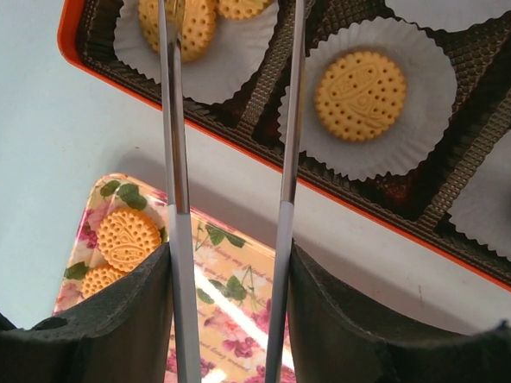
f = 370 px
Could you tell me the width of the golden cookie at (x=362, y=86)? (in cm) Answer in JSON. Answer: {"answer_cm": 4.5}
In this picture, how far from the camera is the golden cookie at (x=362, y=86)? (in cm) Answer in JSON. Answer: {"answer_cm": 20.0}
